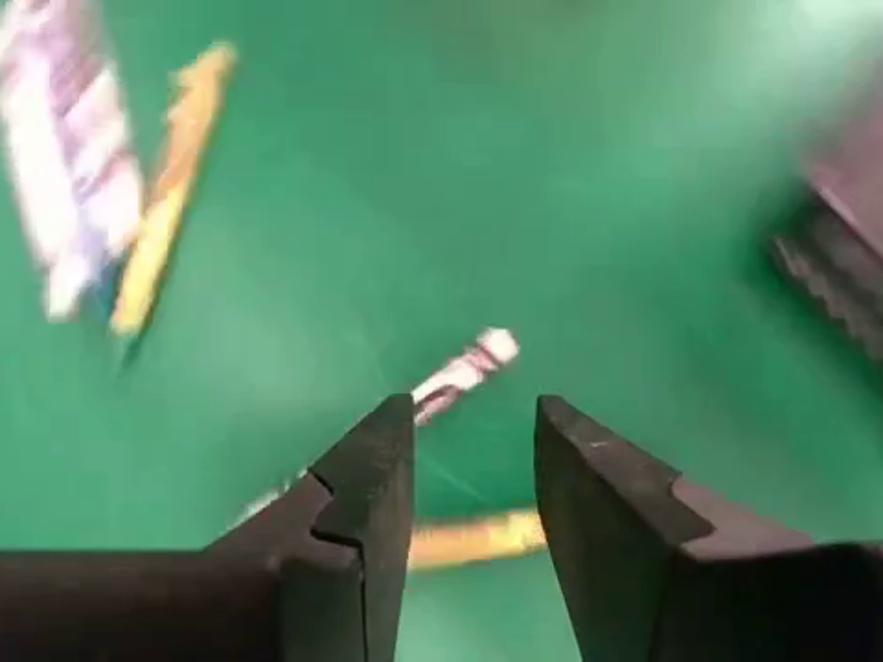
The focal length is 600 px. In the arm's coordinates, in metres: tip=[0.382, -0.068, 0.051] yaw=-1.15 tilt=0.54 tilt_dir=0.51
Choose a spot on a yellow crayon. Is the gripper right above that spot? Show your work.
Yellow crayon: pixel (470, 539)
Going straight down, the gripper lands at: (477, 430)
Offset right in the image ≈ -0.003 m
Offset up in the image ≈ -0.028 m
Image right, in the arm's axes = (cos(yaw), sin(yaw)) = (cos(-1.15), sin(-1.15)) = (0.408, -0.913)
Image up, in the arm's axes = (-sin(yaw), cos(yaw)) = (0.913, 0.408)
Move = offset right × image right + offset up × image up = -0.003 × (0.408, -0.913) + (-0.028) × (0.913, 0.408) = (-0.027, -0.009) m
Goal = tip + move = (0.382, -0.068) + (-0.027, -0.009) = (0.355, -0.077) m
Distance to move = √((-0.027)² + (-0.009)²) = 0.028 m
Lined up (within 0.02 m)? 0.028 ≥ 0.02, so no
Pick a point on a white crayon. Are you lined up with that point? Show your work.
White crayon: pixel (462, 368)
Going straight down, the gripper lands at: (477, 430)
Offset right in the image ≈ -0.005 m
Offset up in the image ≈ 0.016 m
Image right, in the arm's axes = (cos(yaw), sin(yaw)) = (cos(-1.15), sin(-1.15)) = (0.408, -0.913)
Image up, in the arm's axes = (-sin(yaw), cos(yaw)) = (0.913, 0.408)
Move = offset right × image right + offset up × image up = -0.005 × (0.408, -0.913) + 0.016 × (0.913, 0.408) = (0.013, 0.011) m
Goal = tip + move = (0.382, -0.068) + (0.013, 0.011) = (0.395, -0.057) m
Distance to move = √(0.013² + 0.011²) = 0.017 m
Lined up (within 0.02 m)? 0.017 < 0.02, so yes
